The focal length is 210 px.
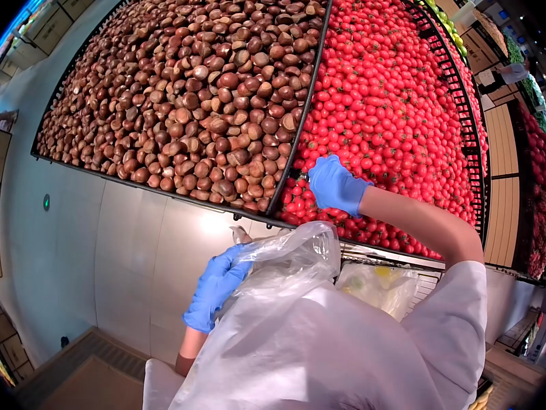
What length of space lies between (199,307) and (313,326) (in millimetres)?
169

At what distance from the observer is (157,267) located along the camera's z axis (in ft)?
4.187

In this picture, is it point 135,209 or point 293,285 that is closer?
point 293,285

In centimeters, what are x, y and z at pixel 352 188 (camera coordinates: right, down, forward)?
(12.0, -2.5, 30.1)

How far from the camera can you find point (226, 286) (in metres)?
0.290

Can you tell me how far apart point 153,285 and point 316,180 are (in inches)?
56.65

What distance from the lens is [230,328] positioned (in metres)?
0.259

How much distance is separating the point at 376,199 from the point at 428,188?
257mm

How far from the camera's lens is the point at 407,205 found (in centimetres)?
25.1

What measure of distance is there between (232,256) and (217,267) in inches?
1.22

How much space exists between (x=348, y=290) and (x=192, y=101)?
769 mm

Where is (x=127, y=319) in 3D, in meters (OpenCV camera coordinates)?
(-1.120, 0.870, 1.147)

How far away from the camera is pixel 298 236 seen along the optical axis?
1.062ft

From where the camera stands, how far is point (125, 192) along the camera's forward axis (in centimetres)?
124.5

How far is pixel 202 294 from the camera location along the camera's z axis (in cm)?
28.4

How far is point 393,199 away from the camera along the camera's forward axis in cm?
26.1

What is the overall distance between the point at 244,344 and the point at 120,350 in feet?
5.851

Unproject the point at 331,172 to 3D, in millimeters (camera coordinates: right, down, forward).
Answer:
(100, -57, 349)

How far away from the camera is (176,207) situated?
1362 millimetres
